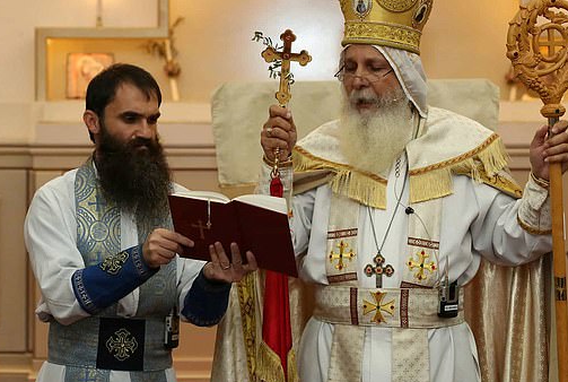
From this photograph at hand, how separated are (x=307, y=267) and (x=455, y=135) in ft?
2.24

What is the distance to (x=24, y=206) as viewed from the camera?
22.9 ft

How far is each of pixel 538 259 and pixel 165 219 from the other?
131 cm

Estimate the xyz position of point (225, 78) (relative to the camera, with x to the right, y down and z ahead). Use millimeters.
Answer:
(-393, -751, 7727)

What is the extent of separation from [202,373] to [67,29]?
2.43 metres

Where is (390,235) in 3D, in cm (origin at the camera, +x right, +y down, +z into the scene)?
(35, 15, 383)

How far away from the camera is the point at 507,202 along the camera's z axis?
12.8 feet

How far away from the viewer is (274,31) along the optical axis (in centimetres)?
774

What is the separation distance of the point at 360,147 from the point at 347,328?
61 centimetres

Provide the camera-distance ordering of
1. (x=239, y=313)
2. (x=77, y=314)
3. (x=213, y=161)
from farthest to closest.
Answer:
(x=213, y=161)
(x=239, y=313)
(x=77, y=314)

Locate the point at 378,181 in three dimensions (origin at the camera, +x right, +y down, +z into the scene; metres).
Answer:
(0.32, -0.03, 3.91)

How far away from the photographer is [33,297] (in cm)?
694

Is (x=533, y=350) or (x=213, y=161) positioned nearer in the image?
(x=533, y=350)

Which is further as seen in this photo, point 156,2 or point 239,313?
point 156,2

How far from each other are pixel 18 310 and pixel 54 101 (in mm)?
1392

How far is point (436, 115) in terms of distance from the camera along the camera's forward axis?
405 centimetres

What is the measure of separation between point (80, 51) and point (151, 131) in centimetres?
422

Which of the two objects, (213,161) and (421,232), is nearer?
(421,232)

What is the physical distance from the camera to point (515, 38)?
370 cm

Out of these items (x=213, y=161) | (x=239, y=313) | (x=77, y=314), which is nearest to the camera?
(x=77, y=314)

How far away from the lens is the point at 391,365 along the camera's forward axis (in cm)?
373

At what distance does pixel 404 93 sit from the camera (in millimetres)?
3897

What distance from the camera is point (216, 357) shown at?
4.02m
